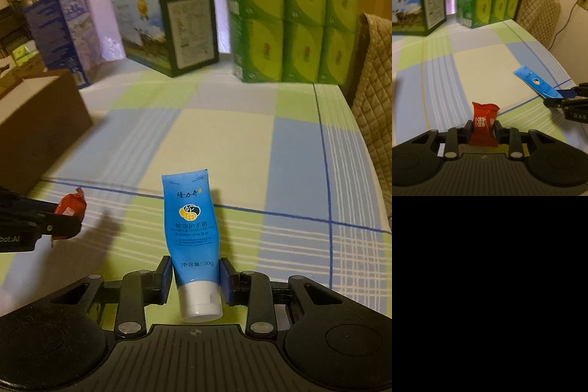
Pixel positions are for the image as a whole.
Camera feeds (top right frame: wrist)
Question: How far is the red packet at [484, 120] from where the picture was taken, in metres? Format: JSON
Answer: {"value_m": 0.143}

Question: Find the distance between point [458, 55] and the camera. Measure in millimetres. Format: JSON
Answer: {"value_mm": 240}

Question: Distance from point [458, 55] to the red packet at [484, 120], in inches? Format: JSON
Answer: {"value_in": 6.8}

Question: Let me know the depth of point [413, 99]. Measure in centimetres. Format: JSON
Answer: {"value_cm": 17.3}

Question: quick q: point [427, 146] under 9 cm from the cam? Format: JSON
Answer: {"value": true}

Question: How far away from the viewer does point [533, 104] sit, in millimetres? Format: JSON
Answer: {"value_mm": 211}

